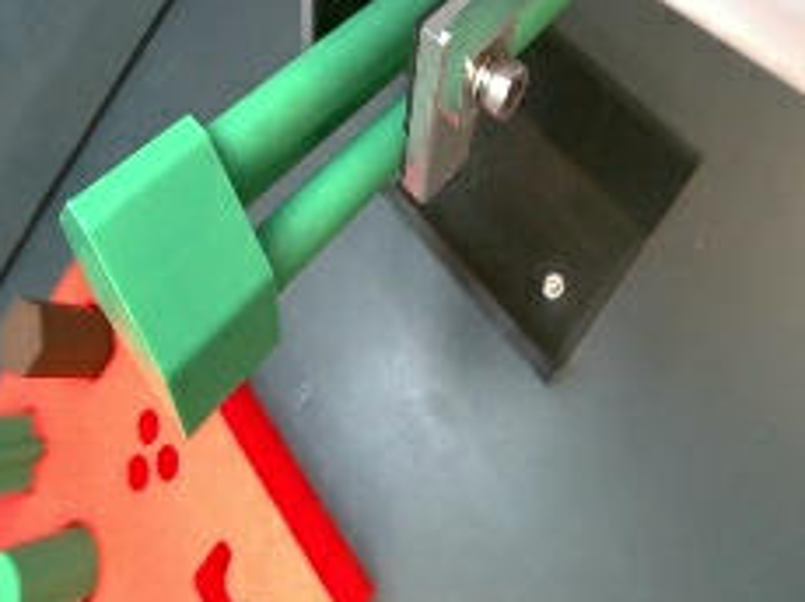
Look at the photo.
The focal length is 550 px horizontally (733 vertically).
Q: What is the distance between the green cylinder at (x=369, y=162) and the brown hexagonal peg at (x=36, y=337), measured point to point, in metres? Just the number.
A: 0.222
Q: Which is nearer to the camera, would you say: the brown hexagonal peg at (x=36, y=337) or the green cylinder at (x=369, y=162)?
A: green cylinder
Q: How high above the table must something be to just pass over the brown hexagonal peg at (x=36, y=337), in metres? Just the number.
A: 0.099
